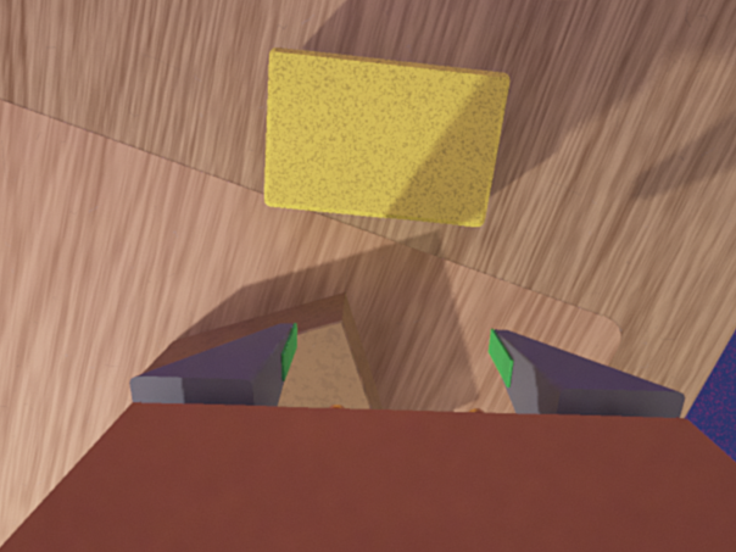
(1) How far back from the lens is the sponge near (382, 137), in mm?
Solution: Depth: 173 mm.
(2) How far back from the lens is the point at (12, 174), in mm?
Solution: Depth: 207 mm.
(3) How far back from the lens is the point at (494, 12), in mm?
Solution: Depth: 191 mm.
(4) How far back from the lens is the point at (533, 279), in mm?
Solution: Depth: 227 mm.
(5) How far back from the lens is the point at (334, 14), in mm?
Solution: Depth: 190 mm.
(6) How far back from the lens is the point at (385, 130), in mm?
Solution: Depth: 172 mm.
